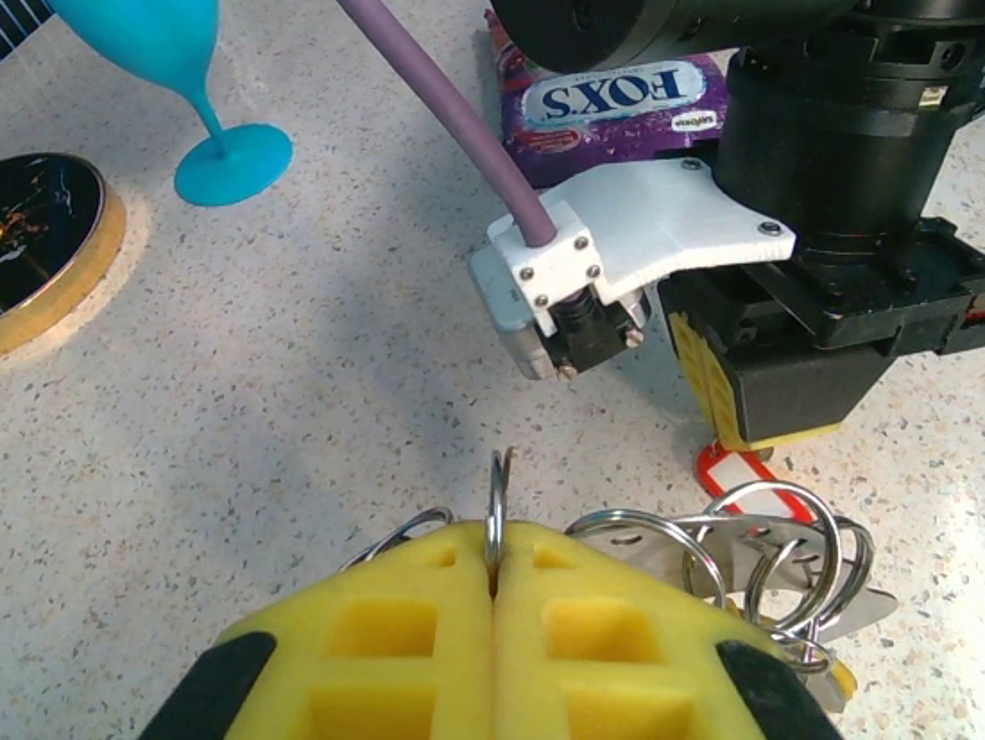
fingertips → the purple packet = 311 millimetres
